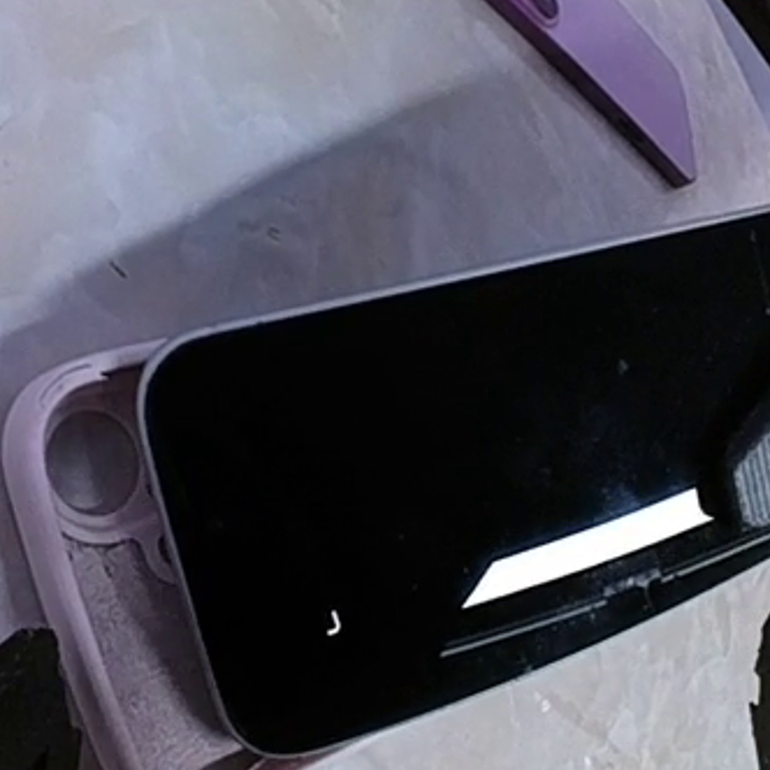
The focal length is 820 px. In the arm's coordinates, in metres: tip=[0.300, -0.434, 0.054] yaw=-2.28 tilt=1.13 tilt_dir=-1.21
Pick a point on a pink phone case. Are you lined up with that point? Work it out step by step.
Pink phone case: at (86, 594)
Where the gripper would land if lowered vertically: (294, 673)
Gap right in the picture ≈ -0.025 m
Gap up in the picture ≈ 0.010 m
Picture right, in the arm's axes = (cos(yaw), sin(yaw)) = (cos(-2.28), sin(-2.28)) = (-0.651, -0.759)
Picture up, in the arm's axes = (-sin(yaw), cos(yaw)) = (0.759, -0.651)
Move = gap right * picture right + gap up * picture up = -0.025 * (-0.651, -0.759) + 0.010 * (0.759, -0.651) = (0.024, 0.012) m
Goal = tip + move = (0.300, -0.434) + (0.024, 0.012) = (0.324, -0.422) m
Length of the move = sqrt(0.024^2 + 0.012^2) = 0.027 m
Lined up (within 0.02 m)? 0.027 >= 0.02, so no
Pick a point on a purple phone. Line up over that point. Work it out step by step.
Purple phone: at (585, 38)
Where the gripper would land if lowered vertically: (294, 673)
Gap right in the picture ≈ 0.133 m
Gap up in the picture ≈ 0.213 m
Picture right, in the arm's axes = (cos(yaw), sin(yaw)) = (cos(-2.28), sin(-2.28)) = (-0.651, -0.759)
Picture up, in the arm's axes = (-sin(yaw), cos(yaw)) = (0.759, -0.651)
Move = gap right * picture right + gap up * picture up = 0.133 * (-0.651, -0.759) + 0.213 * (0.759, -0.651) = (0.075, -0.240) m
Goal = tip + move = (0.300, -0.434) + (0.075, -0.240) = (0.375, -0.674) m
Length of the move = sqrt(0.075^2 + (-0.240)^2) = 0.251 m
Lined up already (within 0.02 m)? 0.251 >= 0.02, so no
